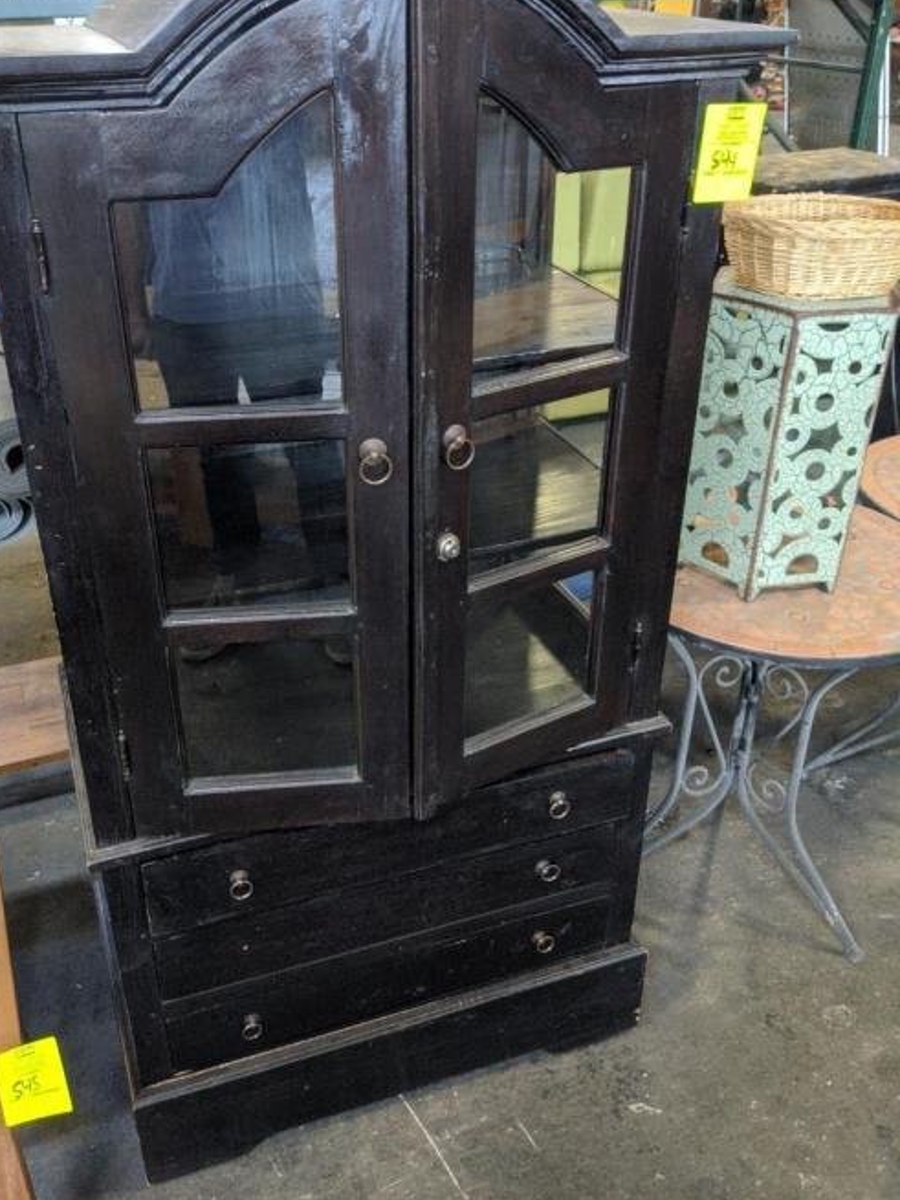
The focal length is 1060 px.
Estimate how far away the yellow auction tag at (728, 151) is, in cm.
118.1
